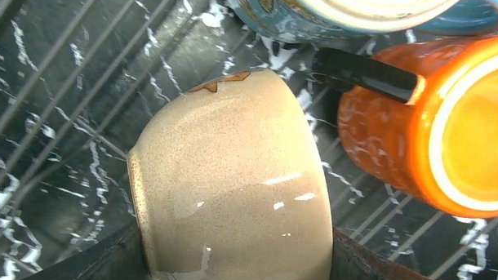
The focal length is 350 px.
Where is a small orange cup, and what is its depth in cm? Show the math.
Position in the image: (470, 144)
Edge pixels: (451, 38), (475, 217)
Size in the image = sqrt((475 - 451)^2 + (217 - 38)^2) = 181 px
Physical size ≈ 8.2 cm
Depth = focal length * physical size / size in the image = 350 * 8.2 / 181 = 15.9 cm
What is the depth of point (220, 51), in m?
0.231
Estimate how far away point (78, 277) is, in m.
0.087
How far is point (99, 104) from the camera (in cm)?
23.5
